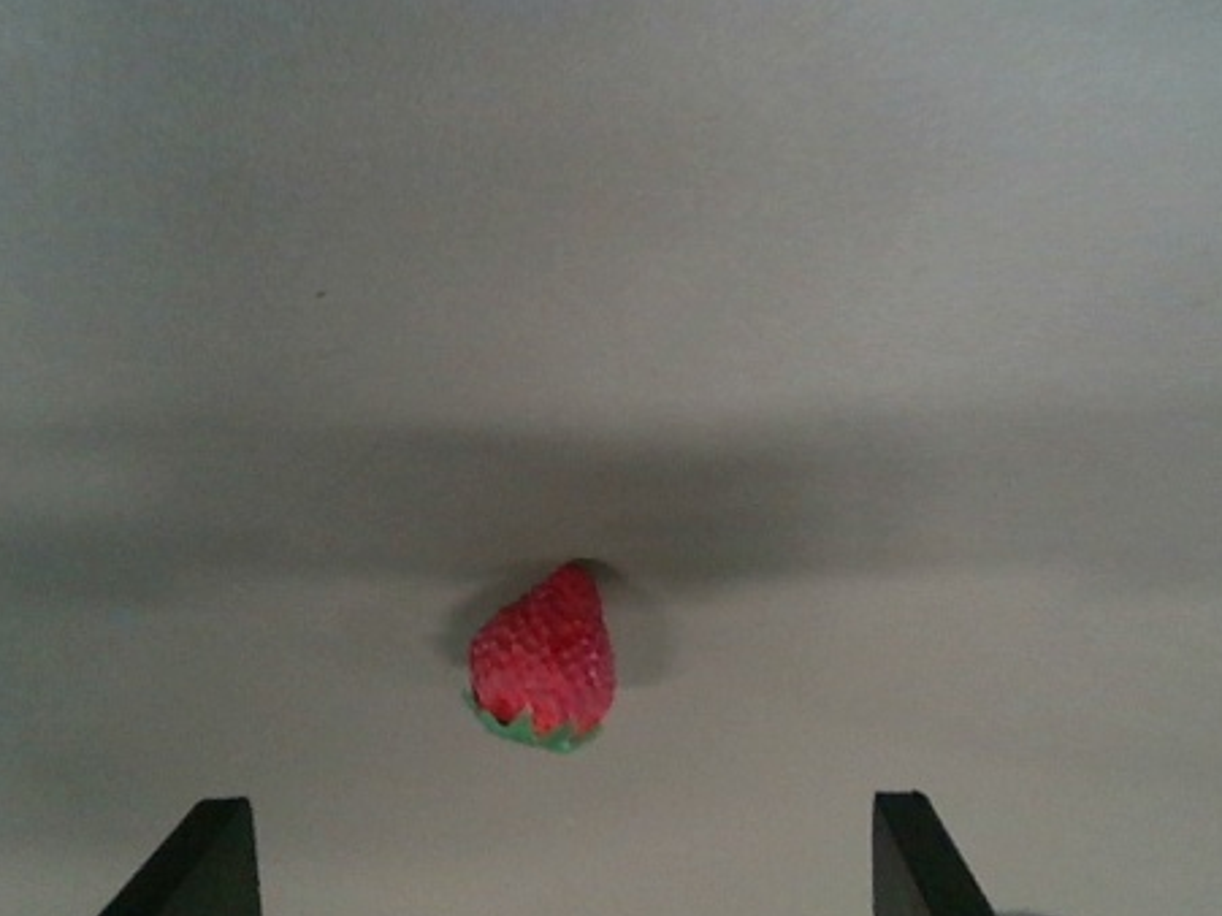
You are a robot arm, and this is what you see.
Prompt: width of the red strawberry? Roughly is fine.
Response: The estimated width of the red strawberry is 29 mm.

